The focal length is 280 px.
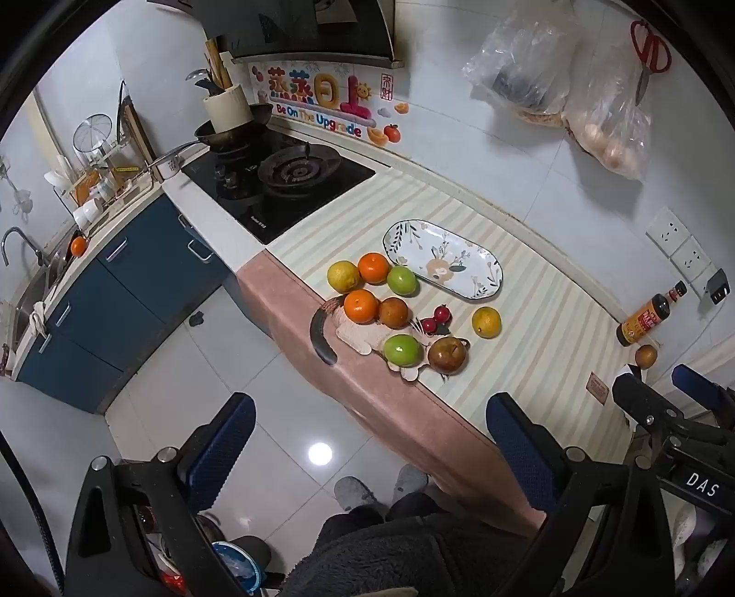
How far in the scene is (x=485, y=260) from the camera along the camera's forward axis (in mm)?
596

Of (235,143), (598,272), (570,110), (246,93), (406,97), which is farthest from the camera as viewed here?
(246,93)

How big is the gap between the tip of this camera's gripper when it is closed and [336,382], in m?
0.421

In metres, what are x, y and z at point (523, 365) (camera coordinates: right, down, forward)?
(0.306, 0.108, 0.498)

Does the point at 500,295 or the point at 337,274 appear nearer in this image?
the point at 337,274

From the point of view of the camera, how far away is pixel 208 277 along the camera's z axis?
1362mm

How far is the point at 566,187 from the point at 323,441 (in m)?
1.237

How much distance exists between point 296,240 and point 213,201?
1.178 ft

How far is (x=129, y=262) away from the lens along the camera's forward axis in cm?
88.0

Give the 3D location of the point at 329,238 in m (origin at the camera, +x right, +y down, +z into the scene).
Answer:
(-0.094, -0.171, 0.643)

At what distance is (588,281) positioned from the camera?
22.21 inches

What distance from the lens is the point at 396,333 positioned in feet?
1.734

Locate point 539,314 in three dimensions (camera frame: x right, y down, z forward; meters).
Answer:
(0.379, 0.006, 0.553)

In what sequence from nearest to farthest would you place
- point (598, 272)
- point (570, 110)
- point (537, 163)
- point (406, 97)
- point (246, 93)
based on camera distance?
point (570, 110) → point (537, 163) → point (598, 272) → point (406, 97) → point (246, 93)

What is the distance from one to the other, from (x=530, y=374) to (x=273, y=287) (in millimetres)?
560

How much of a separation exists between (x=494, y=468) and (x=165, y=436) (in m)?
1.479

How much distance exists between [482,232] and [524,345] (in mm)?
310

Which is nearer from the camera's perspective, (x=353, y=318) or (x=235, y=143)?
(x=353, y=318)

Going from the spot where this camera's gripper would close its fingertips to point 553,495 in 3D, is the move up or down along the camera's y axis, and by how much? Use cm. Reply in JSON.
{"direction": "down", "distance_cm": 2.0}

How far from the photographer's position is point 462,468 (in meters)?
0.410

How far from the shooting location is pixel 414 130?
0.651 meters

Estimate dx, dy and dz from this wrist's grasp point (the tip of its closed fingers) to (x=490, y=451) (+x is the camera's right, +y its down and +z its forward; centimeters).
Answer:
(21.2, 21.0, 29.1)

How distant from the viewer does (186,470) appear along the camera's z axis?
63 millimetres

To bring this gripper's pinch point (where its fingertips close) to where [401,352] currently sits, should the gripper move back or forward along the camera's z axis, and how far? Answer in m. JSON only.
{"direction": "forward", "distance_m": 0.338}

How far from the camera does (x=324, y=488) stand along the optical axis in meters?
1.024

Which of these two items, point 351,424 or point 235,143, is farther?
point 351,424

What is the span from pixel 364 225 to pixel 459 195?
284 millimetres
